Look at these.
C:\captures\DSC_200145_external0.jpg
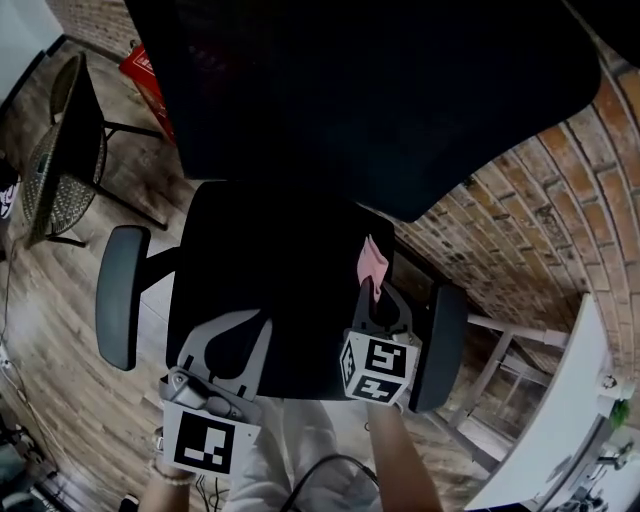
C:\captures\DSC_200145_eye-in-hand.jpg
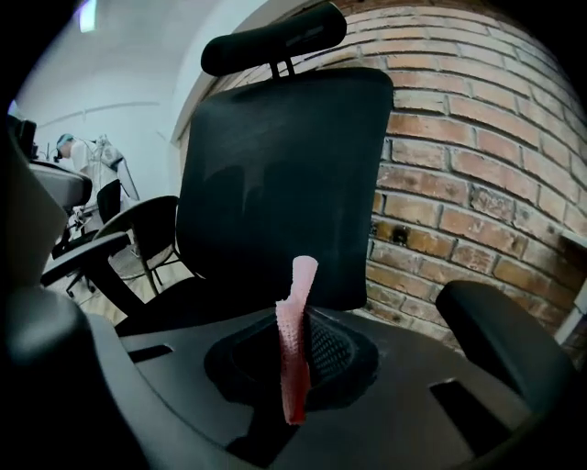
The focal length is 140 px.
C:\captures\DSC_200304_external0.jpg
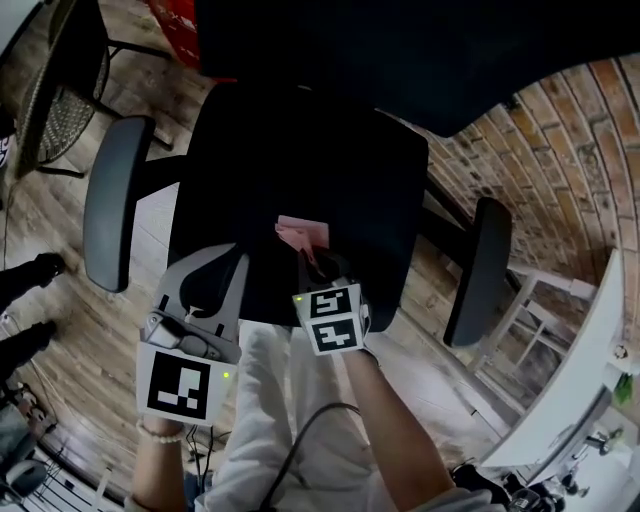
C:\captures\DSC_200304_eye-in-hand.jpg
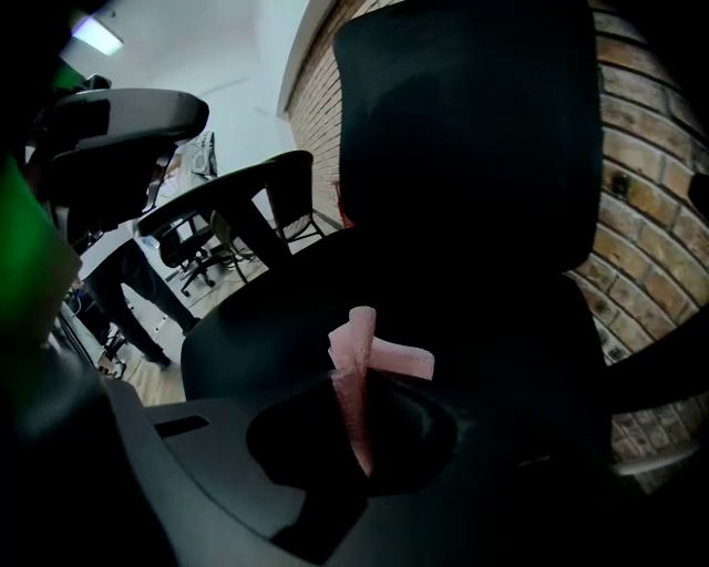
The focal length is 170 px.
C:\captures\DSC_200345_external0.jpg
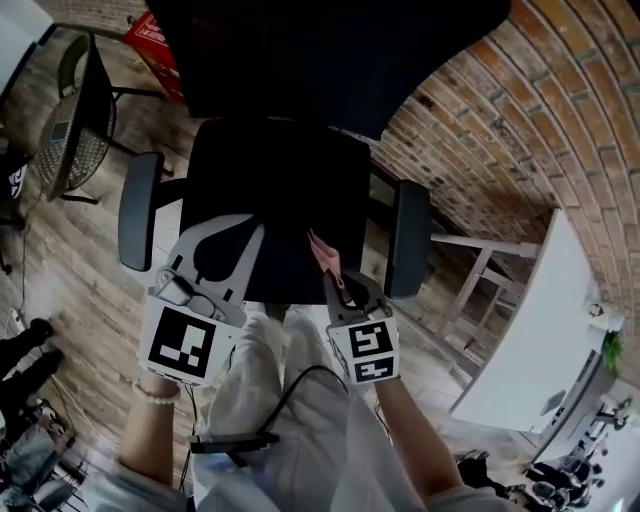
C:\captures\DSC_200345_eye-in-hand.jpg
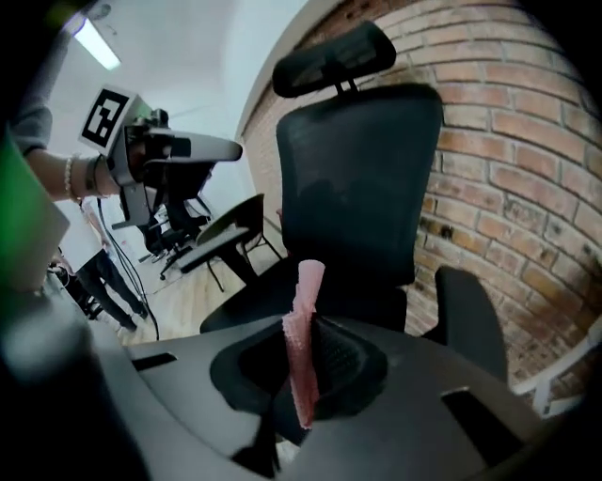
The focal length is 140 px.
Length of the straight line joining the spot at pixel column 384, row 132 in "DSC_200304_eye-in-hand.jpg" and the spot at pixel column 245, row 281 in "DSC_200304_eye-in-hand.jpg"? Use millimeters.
939 mm

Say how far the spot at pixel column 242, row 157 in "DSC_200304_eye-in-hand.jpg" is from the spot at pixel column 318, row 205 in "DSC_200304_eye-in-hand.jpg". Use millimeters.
1197 mm

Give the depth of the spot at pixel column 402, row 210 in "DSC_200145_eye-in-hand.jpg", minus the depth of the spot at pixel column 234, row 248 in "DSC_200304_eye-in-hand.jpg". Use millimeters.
-334 mm

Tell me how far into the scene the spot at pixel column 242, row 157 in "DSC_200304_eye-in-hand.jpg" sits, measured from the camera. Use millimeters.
1541 mm

